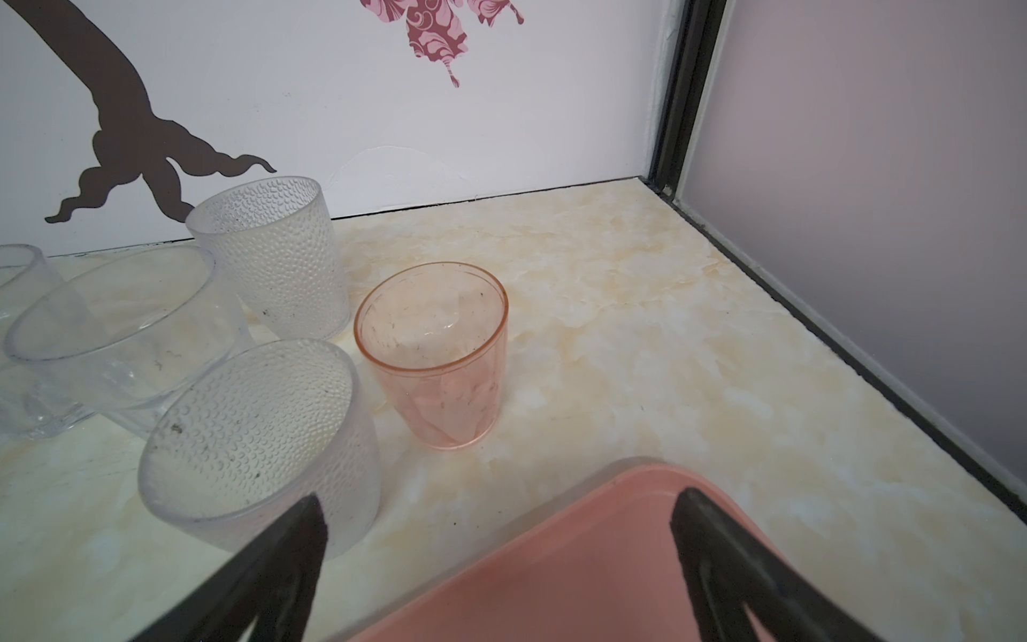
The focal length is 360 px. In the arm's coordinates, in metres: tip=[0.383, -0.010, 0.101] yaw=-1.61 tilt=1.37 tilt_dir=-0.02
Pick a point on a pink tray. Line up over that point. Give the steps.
Pink tray: at (586, 578)
Where the gripper would land: (510, 615)
Error right in the image ≈ 0.033 m
Error up in the image ≈ 0.010 m
Image right, in the arm's axes = (cos(yaw), sin(yaw)) = (cos(-1.61), sin(-1.61)) = (-0.039, -0.999)
Image up, in the arm's axes = (-sin(yaw), cos(yaw)) = (0.999, -0.039)
Move = error right * image right + error up * image up = 0.033 * (-0.039, -0.999) + 0.010 * (0.999, -0.039) = (0.009, -0.033) m
New position = tip + move = (0.383, -0.010) + (0.009, -0.033) = (0.392, -0.043) m
Length of the move = sqrt(0.009^2 + (-0.033)^2) = 0.034 m
Already lined up (within 0.02 m)? 0.034 >= 0.02, so no
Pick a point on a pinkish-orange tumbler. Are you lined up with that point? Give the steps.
Pinkish-orange tumbler: at (440, 404)
Where the gripper would land: (510, 615)
Error right in the image ≈ -0.027 m
Error up in the image ≈ 0.058 m
Image right, in the arm's axes = (cos(yaw), sin(yaw)) = (cos(-1.61), sin(-1.61)) = (-0.039, -0.999)
Image up, in the arm's axes = (-sin(yaw), cos(yaw)) = (0.999, -0.039)
Move = error right * image right + error up * image up = -0.027 * (-0.039, -0.999) + 0.058 * (0.999, -0.039) = (0.059, 0.025) m
New position = tip + move = (0.383, -0.010) + (0.059, 0.025) = (0.442, 0.015) m
Length of the move = sqrt(0.059^2 + 0.025^2) = 0.064 m
Lined up (within 0.02 m)? 0.064 >= 0.02, so no
